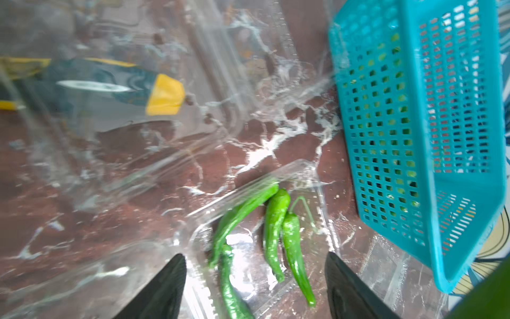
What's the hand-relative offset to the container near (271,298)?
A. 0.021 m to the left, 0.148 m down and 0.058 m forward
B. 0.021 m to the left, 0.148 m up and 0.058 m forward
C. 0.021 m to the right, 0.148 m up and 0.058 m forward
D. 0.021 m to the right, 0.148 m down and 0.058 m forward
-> D.
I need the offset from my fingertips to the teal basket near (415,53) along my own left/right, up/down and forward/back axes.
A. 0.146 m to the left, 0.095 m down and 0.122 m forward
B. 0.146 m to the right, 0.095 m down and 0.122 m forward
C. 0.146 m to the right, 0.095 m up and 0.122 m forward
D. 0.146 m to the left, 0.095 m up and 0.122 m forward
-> C.
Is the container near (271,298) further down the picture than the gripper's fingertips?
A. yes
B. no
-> A.
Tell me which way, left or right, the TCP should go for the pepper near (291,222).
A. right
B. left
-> A.
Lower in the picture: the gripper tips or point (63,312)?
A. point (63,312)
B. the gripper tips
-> A.
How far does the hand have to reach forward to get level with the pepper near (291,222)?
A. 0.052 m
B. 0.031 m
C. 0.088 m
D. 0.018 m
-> C.
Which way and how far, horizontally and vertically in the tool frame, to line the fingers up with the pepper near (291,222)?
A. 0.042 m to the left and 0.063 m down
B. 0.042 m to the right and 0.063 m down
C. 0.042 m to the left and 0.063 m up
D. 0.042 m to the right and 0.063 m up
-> B.
